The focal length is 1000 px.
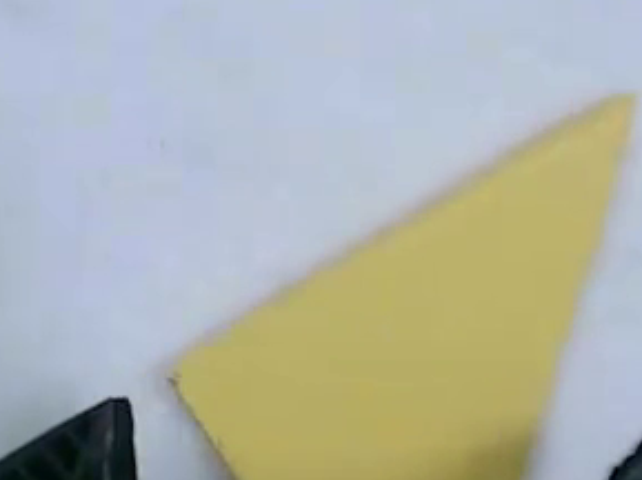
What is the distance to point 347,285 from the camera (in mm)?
142

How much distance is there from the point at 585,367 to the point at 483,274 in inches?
0.76

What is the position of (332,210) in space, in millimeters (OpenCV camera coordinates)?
(1, -4, 140)

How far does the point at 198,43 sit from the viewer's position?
135 millimetres

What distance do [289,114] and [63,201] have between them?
0.113 ft

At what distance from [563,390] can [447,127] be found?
0.132 ft

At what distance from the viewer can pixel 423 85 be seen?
0.14 metres

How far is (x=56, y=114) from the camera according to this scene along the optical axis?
0.14 meters

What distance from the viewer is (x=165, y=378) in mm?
145

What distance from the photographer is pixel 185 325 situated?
0.470 feet

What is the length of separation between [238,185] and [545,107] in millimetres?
42

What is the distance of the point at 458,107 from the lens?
13.7 cm

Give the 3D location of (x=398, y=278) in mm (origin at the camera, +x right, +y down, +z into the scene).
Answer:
(11, 5, 142)

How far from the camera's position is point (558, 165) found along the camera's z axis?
138mm

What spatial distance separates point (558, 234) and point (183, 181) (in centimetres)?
5.1

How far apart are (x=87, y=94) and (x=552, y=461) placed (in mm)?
83

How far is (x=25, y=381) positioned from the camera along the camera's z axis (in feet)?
0.48

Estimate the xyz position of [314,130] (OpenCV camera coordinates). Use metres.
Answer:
(-0.001, -0.015, 0.137)
